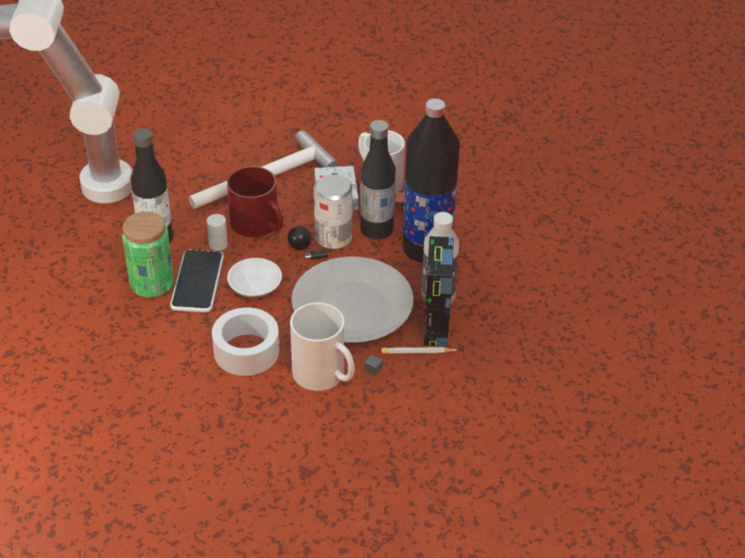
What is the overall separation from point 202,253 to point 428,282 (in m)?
0.454

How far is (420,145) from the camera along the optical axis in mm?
2201

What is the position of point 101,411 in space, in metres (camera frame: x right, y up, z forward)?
(-0.422, -0.207, 2.111)

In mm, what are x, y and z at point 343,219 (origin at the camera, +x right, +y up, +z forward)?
(-50, 104, 2338)

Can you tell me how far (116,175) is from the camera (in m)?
2.454

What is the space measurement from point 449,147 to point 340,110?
52.0 centimetres

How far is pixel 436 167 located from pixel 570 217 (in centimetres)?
35.8

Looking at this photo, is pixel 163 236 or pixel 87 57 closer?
pixel 163 236

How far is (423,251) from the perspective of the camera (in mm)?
2344

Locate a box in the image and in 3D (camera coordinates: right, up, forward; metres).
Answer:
(439, 290), at (0.105, -0.019, 2.132)

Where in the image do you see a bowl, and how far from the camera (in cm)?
(255, 277), 232.6 cm

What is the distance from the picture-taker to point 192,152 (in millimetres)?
2573

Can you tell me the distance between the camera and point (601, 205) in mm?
2480

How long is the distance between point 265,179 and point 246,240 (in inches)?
4.47

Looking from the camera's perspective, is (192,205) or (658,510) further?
(192,205)

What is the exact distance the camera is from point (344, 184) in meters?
2.324

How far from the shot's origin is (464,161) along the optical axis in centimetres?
256.5

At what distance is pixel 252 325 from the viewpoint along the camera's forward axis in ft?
7.277

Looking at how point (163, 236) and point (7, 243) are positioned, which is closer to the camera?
point (163, 236)
